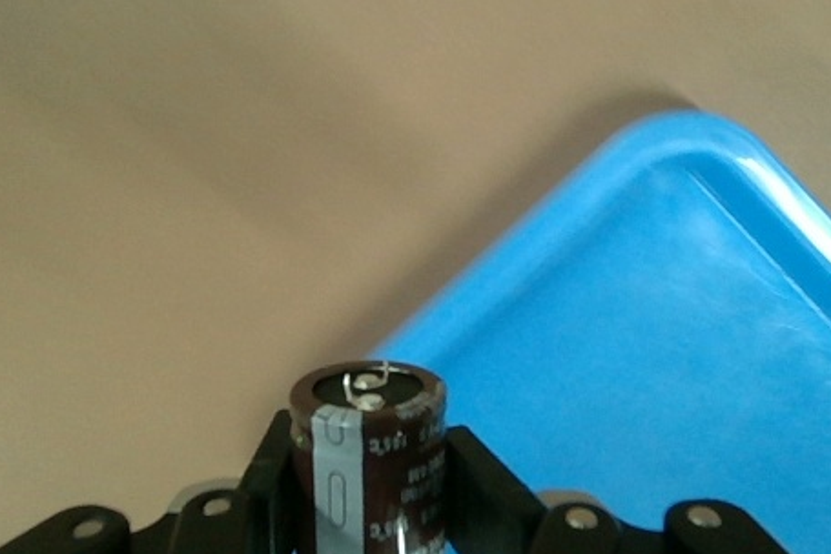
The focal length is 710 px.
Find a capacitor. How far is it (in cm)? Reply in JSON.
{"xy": [369, 418], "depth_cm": 12.3}
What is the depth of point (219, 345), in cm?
32.8
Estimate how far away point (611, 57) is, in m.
0.278
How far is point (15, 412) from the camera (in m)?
0.353
